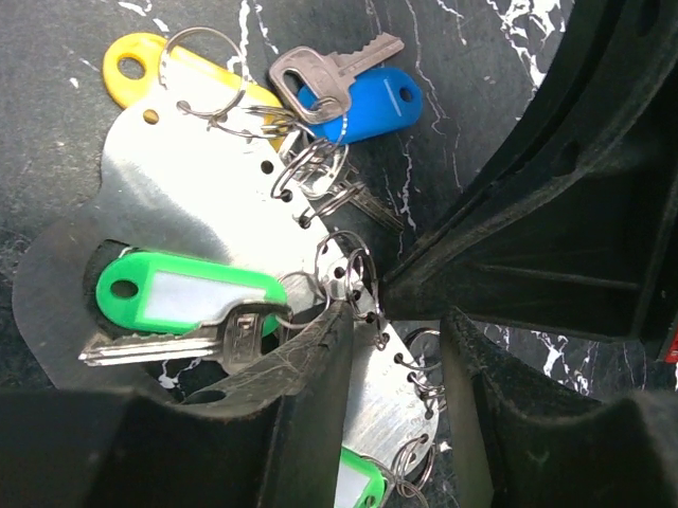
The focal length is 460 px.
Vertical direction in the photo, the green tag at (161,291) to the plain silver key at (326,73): up.
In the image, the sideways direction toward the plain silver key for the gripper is left.
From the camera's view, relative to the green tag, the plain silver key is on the right.
